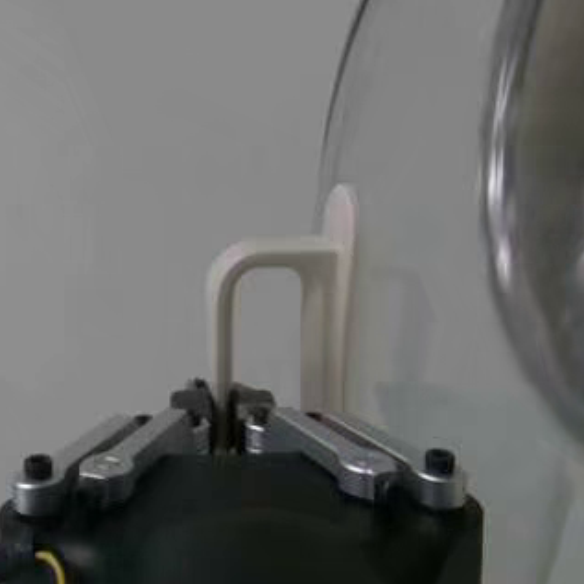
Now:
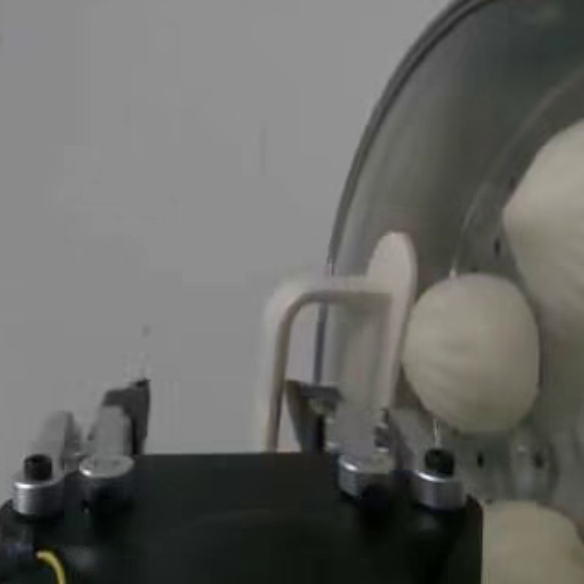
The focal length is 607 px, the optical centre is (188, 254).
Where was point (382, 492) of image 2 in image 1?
on the gripper
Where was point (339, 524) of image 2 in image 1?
on the gripper
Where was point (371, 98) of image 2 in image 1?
out of view
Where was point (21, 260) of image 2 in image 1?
[130, 60]
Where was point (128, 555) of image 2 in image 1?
on the gripper
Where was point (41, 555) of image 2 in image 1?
on the gripper
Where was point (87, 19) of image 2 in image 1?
out of view
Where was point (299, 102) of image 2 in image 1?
out of view
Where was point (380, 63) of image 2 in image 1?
out of view
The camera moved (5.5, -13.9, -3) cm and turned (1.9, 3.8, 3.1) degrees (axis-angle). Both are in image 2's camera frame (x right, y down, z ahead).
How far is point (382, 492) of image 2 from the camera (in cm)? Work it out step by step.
Match in image 1: it moves with the camera, so can't triangulate
Estimated depth ~ 14.6 cm
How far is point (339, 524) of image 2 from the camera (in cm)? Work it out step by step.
Match in image 1: it moves with the camera, so can't triangulate
Estimated depth ~ 13.8 cm
